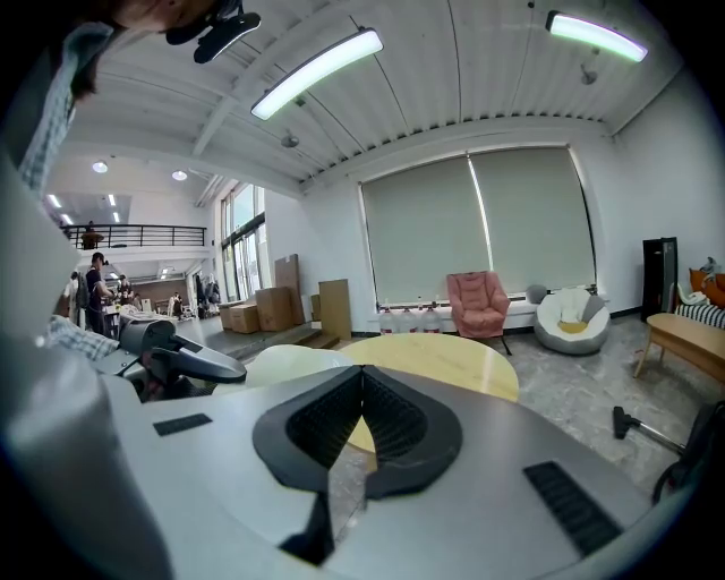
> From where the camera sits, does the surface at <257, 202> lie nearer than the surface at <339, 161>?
no
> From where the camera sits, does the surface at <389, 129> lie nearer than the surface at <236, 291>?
yes
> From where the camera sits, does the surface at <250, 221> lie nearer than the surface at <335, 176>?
no
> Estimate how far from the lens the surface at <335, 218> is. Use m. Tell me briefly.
The surface at <335, 218> is at a depth of 2.71 m.
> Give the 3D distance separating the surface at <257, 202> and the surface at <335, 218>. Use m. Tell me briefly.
A string stretched from the surface at <257, 202> to the surface at <335, 218> would measure 3.19 m.
